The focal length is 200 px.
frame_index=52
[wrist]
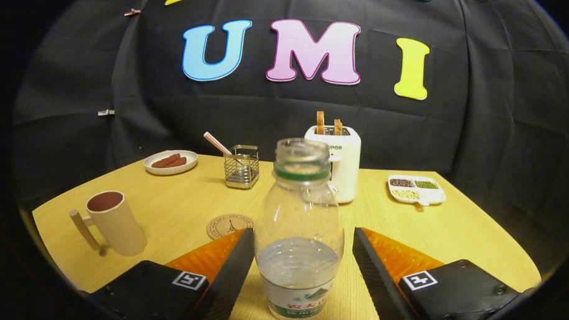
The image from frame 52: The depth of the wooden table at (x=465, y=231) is 255 millimeters.
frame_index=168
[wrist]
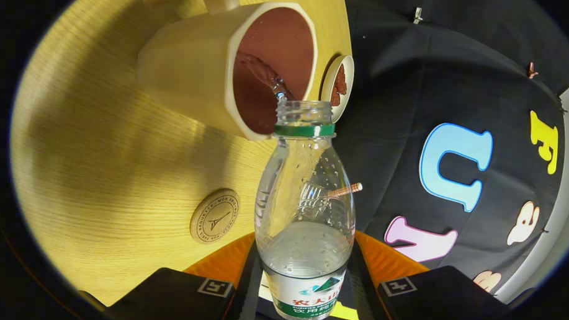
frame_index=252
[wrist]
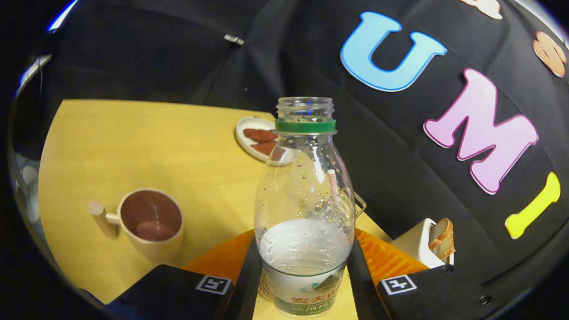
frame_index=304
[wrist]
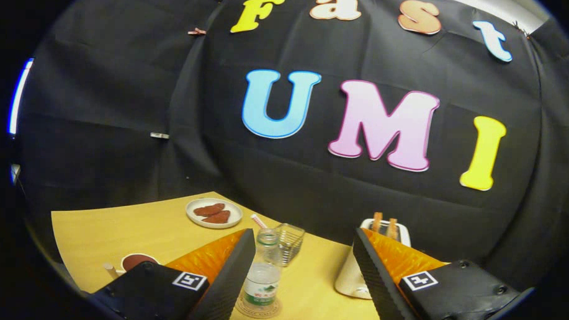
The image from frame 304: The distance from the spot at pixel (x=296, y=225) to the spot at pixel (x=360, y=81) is 635 millimeters.
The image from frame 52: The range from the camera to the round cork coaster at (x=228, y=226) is 345 millimeters.
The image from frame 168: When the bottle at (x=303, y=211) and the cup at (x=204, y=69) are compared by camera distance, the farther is the bottle.
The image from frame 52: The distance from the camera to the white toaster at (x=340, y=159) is 380 millimeters.
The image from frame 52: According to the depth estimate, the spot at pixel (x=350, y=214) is 385 millimeters from the camera.
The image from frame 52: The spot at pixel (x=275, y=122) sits 722 millimeters from the camera.
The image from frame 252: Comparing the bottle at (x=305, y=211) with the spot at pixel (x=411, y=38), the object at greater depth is the spot at pixel (x=411, y=38).
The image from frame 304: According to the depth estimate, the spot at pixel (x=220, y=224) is 580 millimeters from the camera.
